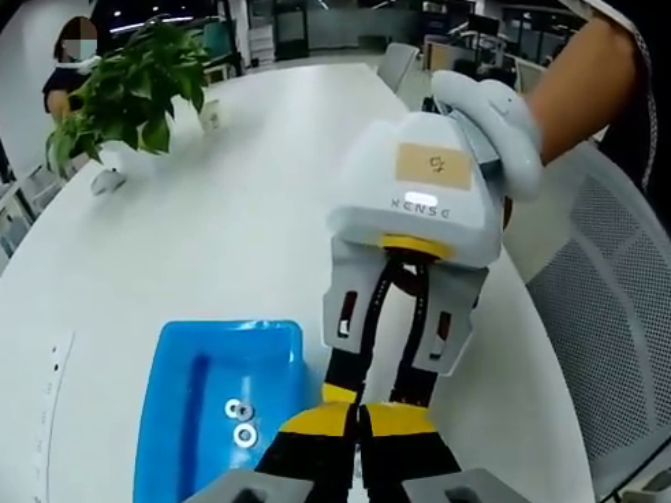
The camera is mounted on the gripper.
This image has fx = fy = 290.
measured distance point (x=320, y=26) to point (x=339, y=53) (cm): 78.2
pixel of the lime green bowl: no lime green bowl in view
distant one of the pale yellow sticker, point (x=444, y=444): pale yellow sticker
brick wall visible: no
point (x=193, y=324) distance from viewpoint (cm): 20.7
